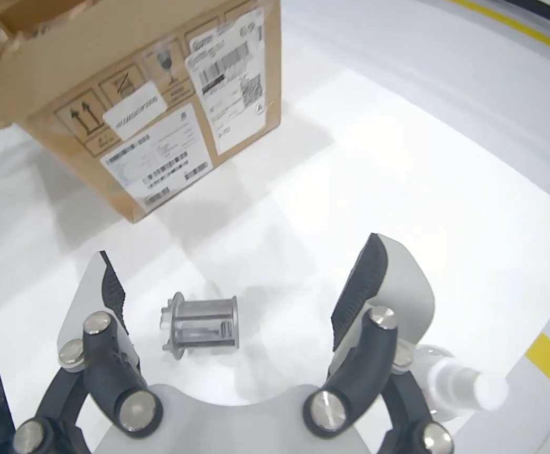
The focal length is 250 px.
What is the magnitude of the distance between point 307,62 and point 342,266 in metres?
0.340

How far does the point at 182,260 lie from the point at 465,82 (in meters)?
1.581

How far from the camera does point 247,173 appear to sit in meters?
0.312

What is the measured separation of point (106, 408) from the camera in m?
0.057

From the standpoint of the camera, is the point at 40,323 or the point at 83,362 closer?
the point at 83,362

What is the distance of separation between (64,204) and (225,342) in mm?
291

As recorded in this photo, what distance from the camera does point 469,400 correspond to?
113 mm

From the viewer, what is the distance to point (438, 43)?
138.0 centimetres

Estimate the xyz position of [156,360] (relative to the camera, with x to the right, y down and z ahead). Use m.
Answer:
(-0.113, 0.128, 0.232)

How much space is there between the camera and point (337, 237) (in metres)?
0.275

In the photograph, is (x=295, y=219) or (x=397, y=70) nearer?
(x=295, y=219)

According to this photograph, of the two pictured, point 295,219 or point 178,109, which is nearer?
point 178,109

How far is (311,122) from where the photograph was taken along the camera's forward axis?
0.344m

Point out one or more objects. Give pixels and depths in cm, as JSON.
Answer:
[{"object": "table", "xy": [390, 168], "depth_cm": 30.8}, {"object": "small metal cylinder", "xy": [201, 325], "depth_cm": 19.3}]

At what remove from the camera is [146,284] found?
0.854 feet

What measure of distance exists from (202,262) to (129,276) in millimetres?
82

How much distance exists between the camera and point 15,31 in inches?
10.96

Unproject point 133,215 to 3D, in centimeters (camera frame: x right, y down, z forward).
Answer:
(-16.3, -1.1, 27.7)
